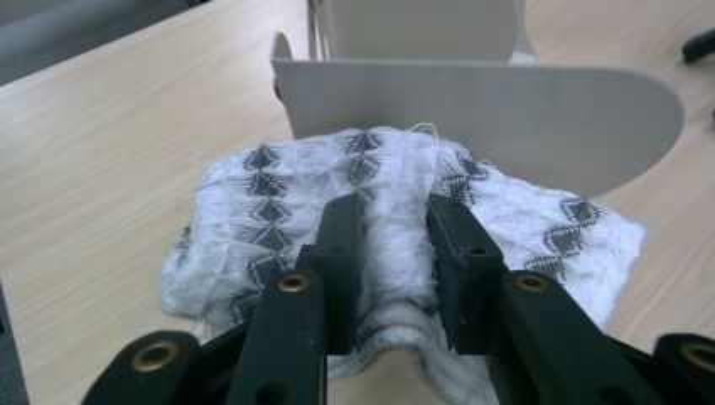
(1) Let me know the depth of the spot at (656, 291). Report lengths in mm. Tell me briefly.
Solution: Roughly 244 mm from the viewpoint.
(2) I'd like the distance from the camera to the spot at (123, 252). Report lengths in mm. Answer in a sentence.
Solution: It's 272 mm away.
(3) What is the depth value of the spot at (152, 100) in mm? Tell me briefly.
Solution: Approximately 355 mm.
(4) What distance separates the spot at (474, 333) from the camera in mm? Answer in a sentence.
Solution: Its depth is about 79 mm.
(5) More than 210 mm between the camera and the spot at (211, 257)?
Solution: No
